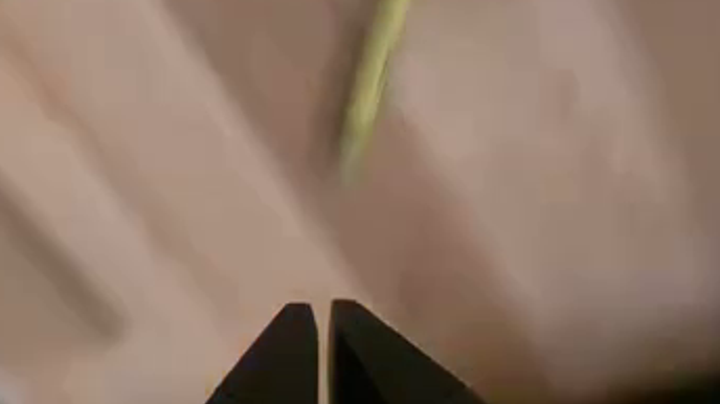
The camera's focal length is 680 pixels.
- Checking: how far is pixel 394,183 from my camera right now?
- Around 19.8 centimeters.
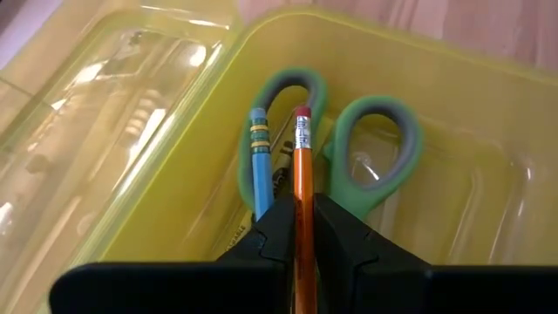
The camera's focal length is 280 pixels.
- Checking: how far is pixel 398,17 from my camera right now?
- Around 15.8 centimeters.
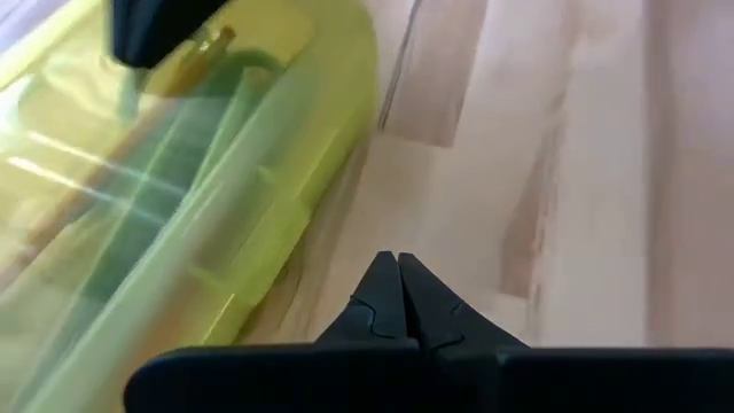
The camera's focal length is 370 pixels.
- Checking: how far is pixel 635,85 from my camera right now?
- Around 20.3 centimeters.
